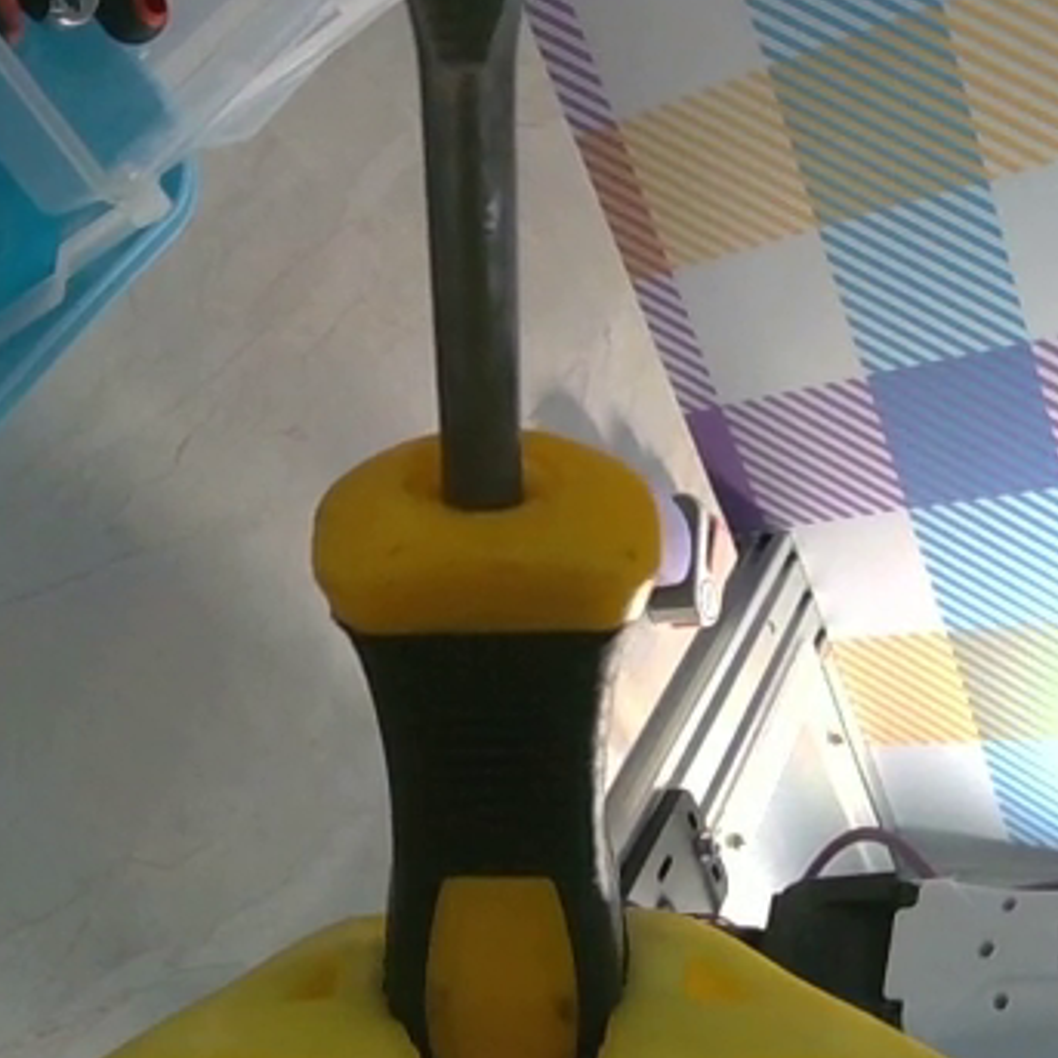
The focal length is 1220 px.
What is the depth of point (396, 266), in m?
0.47
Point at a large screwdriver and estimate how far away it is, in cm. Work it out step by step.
Position in the image: (485, 556)
Opposite edges: (322, 510), (655, 510)
Apparent span = 655 − 322 = 333 px
True span ≈ 1.8 cm
Depth = focal length × true span ÷ apparent span = 1220 × 1.8 ÷ 333 = 6.6 cm
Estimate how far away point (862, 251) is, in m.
0.64
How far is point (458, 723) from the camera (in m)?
0.07
